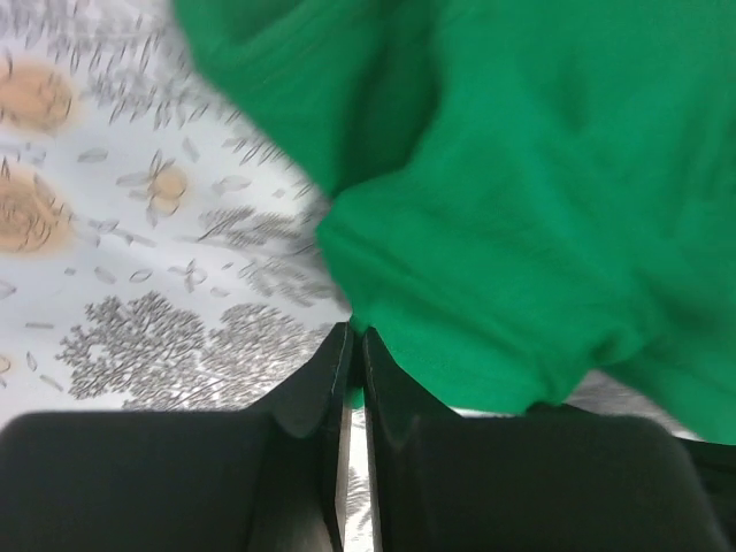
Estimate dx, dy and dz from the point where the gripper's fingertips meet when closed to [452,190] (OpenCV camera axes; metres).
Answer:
(0.034, -0.049, 0.006)

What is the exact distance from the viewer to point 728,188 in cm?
21.1

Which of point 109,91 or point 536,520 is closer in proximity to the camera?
point 536,520

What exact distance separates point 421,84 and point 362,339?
0.279 ft

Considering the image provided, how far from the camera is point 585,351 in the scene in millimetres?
232

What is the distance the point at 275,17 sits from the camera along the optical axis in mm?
133

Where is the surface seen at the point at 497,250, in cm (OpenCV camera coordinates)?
(5.7, -1.2, 18.6)

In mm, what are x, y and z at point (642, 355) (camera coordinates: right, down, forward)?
(161, 43, 254)

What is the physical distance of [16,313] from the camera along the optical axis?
0.533ft

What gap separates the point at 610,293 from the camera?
20.9 centimetres

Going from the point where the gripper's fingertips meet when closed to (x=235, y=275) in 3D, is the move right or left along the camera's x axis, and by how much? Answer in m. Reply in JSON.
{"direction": "left", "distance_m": 0.047}

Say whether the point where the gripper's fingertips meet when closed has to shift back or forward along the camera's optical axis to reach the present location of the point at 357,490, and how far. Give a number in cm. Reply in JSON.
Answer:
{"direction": "back", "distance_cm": 9.7}

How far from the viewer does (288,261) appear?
0.592 feet

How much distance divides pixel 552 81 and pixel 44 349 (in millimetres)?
215

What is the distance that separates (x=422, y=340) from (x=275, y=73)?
125mm

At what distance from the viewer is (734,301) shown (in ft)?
0.799

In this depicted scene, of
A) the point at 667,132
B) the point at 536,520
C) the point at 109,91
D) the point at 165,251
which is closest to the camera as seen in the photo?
the point at 536,520

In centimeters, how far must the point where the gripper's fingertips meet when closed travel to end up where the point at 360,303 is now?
4.2

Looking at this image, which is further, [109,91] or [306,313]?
[306,313]

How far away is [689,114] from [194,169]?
200 mm

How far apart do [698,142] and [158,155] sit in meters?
0.221

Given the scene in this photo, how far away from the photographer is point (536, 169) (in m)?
0.157

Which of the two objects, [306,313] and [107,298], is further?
[306,313]

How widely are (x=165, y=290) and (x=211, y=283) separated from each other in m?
0.017

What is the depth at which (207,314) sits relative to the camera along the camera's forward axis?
0.597 feet

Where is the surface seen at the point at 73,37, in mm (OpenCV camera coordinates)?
(-84, -71, 131)

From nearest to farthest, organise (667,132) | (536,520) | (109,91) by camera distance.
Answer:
(536,520) → (109,91) → (667,132)
